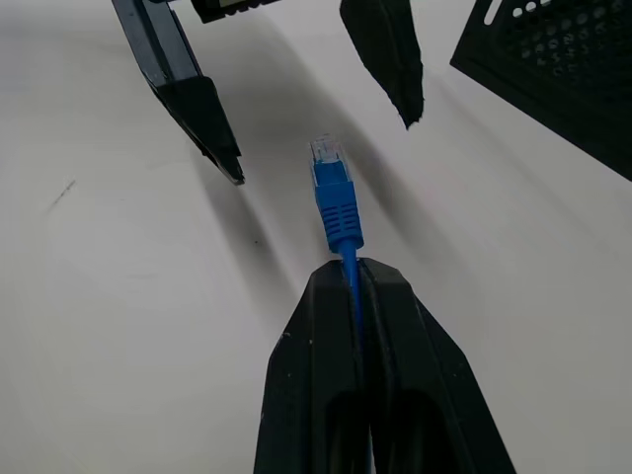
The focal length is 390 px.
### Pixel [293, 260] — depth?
162 mm

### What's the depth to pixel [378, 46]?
130 mm

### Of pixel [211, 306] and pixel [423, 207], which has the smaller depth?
Pixel [211, 306]

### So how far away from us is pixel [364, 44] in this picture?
138 mm

